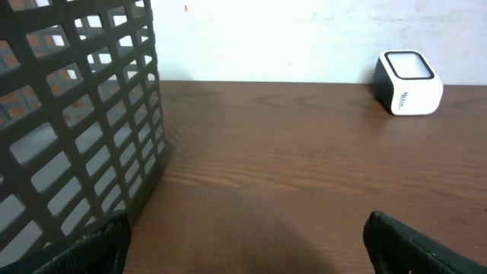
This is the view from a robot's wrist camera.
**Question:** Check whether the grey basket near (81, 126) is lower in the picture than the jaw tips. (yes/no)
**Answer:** No

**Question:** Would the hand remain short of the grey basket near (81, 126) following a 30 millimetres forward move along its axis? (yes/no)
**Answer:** Yes

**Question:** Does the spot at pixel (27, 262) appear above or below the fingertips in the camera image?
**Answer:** Below

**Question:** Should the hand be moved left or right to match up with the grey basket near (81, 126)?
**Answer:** Left

